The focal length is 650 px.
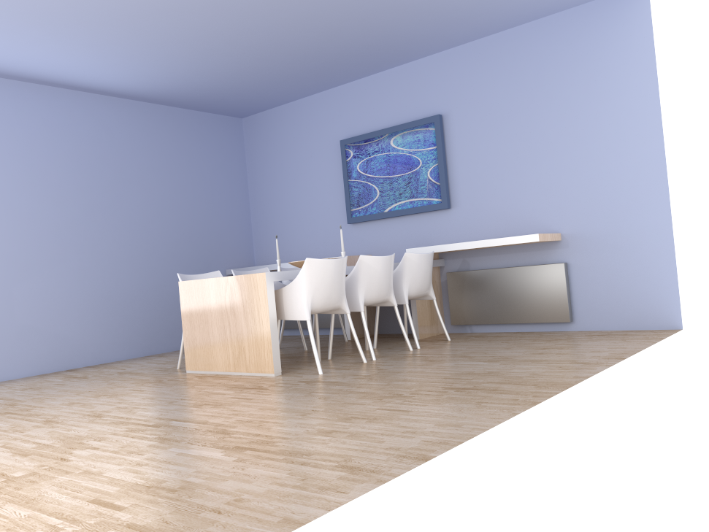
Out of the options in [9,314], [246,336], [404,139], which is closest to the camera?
[246,336]

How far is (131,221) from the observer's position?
6.73 m

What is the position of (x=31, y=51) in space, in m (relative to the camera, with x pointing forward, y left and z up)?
(5.28, 2.63, 1.75)

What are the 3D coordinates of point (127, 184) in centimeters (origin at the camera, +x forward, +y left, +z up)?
(673, 235, 85)

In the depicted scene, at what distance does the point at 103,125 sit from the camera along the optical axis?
657 centimetres

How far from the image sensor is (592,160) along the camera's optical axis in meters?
5.32

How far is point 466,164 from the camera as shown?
19.9ft

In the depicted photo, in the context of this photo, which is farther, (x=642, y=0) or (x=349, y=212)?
(x=349, y=212)

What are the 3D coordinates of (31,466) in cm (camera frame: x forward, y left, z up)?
(261, 129, -80)

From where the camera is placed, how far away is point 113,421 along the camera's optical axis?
3.39 metres

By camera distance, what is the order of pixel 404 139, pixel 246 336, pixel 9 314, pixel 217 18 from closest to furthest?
1. pixel 246 336
2. pixel 217 18
3. pixel 9 314
4. pixel 404 139

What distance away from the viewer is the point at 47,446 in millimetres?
2935

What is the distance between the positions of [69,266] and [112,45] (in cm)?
214

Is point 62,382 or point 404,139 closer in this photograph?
point 62,382

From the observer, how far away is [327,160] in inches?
282

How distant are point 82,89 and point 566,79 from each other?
14.9 ft

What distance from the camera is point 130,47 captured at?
539cm

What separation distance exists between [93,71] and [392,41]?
2718 millimetres

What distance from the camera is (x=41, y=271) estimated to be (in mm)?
5986

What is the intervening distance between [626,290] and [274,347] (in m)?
2.86

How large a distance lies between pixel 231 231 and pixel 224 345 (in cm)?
317

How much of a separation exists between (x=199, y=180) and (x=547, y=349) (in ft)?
14.9

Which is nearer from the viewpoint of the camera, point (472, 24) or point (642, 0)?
point (642, 0)
